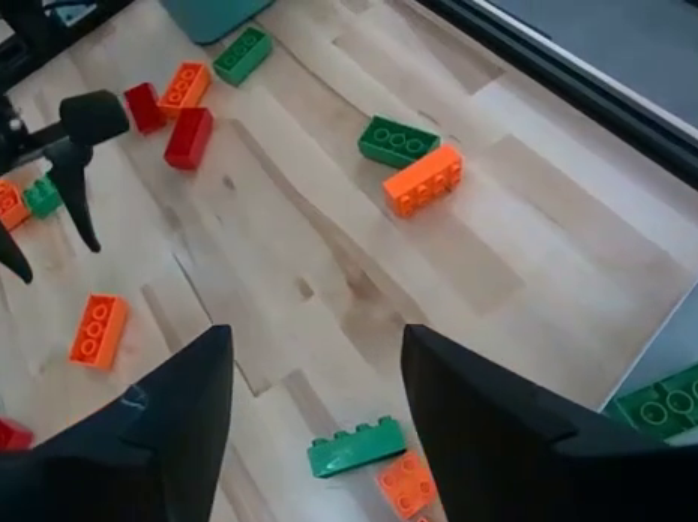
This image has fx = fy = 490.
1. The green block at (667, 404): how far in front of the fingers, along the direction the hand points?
approximately 14.2 centimeters
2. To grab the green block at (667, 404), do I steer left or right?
right
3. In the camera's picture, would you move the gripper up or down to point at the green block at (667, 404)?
down
